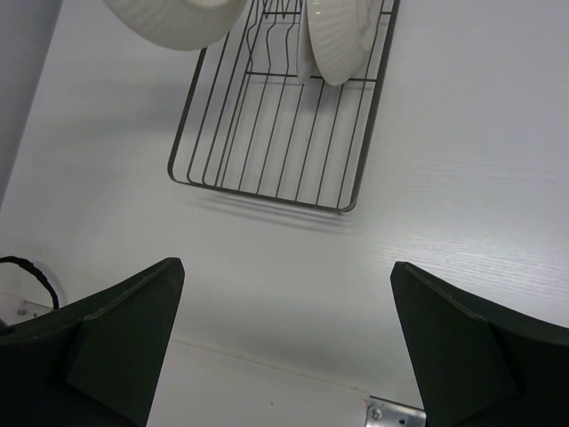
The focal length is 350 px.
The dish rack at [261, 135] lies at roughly 54 cm from the camera.
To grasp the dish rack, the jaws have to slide left.
